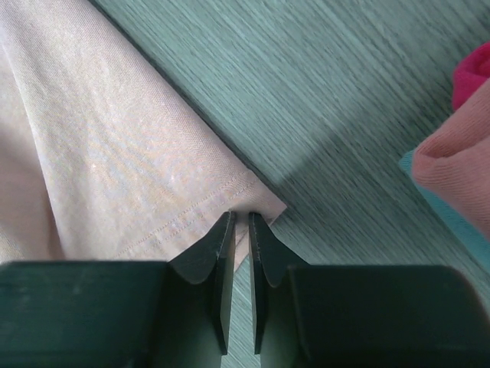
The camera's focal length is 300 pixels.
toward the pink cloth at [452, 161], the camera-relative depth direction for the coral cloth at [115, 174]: closer
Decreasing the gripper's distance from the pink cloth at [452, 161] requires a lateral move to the right.
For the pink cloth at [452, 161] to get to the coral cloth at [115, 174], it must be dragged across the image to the left.
